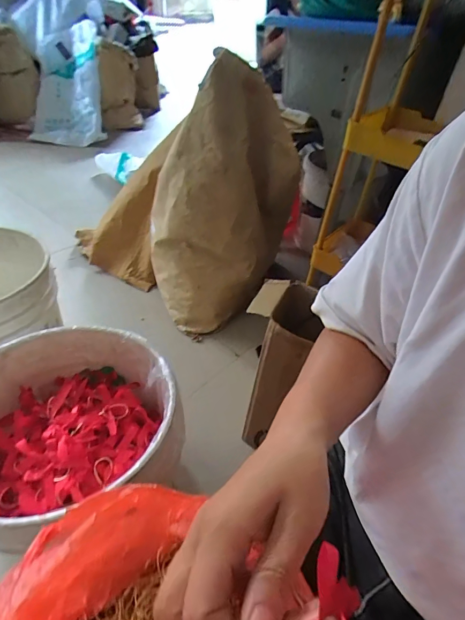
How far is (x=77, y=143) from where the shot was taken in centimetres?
225.6

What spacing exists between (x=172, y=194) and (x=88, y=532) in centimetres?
84.0

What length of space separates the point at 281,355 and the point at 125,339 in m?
0.28

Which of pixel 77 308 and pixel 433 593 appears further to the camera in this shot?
pixel 77 308

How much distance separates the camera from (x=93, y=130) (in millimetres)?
2309

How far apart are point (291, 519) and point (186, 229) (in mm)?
873

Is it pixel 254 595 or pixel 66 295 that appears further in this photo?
pixel 66 295

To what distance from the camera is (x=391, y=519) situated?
29.4 cm

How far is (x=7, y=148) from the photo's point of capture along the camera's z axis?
2072 mm

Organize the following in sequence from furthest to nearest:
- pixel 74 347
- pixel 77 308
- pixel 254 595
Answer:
pixel 77 308
pixel 74 347
pixel 254 595

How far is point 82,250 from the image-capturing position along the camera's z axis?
4.349ft

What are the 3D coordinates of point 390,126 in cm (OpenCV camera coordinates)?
(32.9, -38.3, 77.8)

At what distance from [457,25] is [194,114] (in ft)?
1.80

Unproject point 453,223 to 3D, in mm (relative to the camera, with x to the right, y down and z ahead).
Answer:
(133, -52, 224)

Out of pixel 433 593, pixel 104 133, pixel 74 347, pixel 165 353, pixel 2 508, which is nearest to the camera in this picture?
pixel 433 593

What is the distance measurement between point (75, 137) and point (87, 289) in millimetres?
1478

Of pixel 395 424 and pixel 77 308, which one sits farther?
pixel 77 308

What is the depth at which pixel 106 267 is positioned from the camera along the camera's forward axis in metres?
1.27

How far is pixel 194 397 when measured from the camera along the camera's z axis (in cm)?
93.1

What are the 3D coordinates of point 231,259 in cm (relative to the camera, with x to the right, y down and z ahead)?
(-0.4, -14.1, 105.0)

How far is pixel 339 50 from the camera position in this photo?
87.4cm

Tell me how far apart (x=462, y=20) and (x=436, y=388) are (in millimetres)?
838

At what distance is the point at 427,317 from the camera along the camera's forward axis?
0.803 ft
